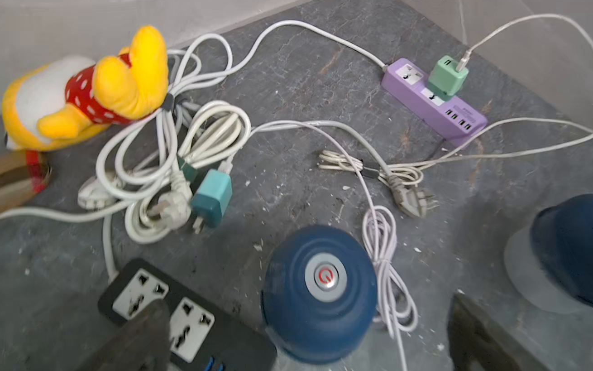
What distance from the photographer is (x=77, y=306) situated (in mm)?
305

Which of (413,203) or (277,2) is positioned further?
(277,2)

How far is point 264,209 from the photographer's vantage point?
1.180ft

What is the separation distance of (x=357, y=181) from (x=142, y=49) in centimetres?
28.0

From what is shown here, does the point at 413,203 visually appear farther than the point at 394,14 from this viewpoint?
No

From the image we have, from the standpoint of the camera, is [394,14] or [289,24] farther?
[394,14]

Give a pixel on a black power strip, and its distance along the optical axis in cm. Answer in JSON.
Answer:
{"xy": [186, 333], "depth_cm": 27.5}

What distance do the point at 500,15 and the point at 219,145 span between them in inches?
21.98

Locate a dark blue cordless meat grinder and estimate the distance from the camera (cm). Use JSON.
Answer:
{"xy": [318, 293], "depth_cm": 21.2}

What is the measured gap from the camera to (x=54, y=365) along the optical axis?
11.19 inches

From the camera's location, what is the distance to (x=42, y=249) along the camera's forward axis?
325mm

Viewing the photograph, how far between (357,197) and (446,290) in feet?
0.430

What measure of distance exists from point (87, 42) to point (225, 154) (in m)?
0.290

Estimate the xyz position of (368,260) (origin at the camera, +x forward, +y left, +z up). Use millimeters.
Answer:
(233, -55, -51)

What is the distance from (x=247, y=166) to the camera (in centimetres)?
38.5

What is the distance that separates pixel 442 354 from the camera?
0.306 metres

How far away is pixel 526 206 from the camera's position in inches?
15.23

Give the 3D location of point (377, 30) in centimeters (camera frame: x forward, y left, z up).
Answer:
(53.7, -15.3, 27.5)

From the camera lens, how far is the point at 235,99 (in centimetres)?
43.4
